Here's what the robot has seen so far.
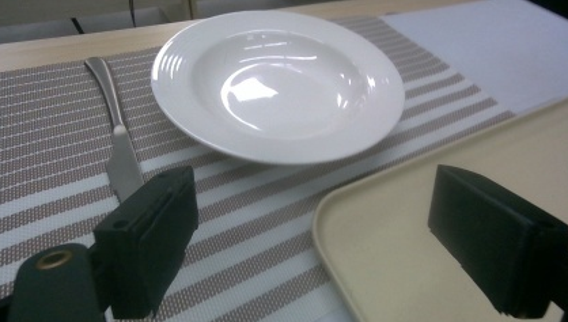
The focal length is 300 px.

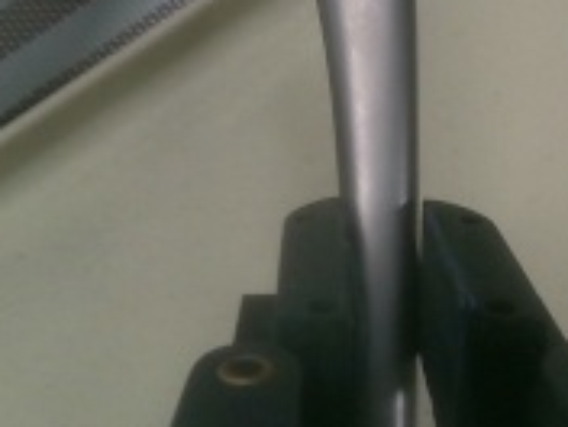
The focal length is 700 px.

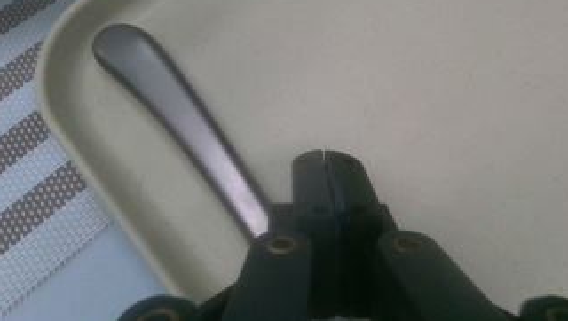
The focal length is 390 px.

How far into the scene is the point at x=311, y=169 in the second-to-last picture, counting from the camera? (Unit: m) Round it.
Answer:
0.16
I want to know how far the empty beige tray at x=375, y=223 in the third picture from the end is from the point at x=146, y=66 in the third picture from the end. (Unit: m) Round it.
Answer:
0.25
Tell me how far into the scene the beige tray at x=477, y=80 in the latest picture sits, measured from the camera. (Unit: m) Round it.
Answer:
0.13
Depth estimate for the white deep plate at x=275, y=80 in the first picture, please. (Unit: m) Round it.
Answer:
0.29
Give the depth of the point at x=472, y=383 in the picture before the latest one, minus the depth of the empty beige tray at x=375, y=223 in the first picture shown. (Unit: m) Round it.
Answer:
-0.13
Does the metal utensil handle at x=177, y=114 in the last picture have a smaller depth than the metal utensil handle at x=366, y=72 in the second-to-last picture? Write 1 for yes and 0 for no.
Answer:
0
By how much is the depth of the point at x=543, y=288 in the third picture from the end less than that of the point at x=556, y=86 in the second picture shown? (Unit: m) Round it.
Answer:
0.10
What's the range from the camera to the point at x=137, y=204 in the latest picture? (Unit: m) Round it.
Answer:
0.11
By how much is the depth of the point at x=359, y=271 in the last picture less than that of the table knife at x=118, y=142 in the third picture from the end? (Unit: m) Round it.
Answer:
0.15
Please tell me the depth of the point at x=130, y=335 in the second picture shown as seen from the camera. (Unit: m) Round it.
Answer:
0.15
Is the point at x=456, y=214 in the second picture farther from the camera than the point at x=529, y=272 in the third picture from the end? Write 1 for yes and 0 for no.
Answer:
1
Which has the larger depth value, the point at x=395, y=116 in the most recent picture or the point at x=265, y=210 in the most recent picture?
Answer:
point at x=395, y=116 in the most recent picture
